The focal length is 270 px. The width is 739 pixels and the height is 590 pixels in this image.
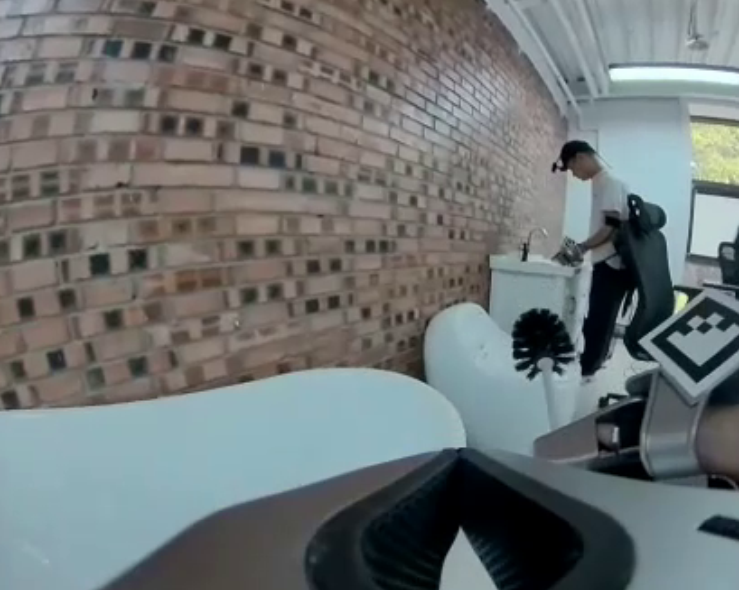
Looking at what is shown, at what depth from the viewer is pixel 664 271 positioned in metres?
0.89

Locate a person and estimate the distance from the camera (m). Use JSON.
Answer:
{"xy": [600, 246], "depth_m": 1.199}

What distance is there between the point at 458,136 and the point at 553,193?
1.74m

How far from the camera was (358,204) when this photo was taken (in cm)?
92.3

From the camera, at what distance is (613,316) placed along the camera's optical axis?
4.086 feet

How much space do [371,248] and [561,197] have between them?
261.9cm

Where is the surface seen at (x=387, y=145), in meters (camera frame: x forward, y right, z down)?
(0.947, 0.044, -0.546)

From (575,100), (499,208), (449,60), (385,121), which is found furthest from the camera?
(575,100)

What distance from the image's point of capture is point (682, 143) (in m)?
1.38

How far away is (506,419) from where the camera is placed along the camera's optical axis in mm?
866

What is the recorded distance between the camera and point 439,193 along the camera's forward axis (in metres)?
1.17

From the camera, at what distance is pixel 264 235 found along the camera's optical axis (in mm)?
756

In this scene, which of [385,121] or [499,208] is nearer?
[385,121]

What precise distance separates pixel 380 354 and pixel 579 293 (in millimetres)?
1458

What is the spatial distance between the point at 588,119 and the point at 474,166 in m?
2.37

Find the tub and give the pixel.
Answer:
(141, 470)

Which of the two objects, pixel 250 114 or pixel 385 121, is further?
pixel 385 121

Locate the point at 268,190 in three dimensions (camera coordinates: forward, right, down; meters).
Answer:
(0.740, -0.281, -0.280)

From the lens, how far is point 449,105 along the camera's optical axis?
110.4 centimetres
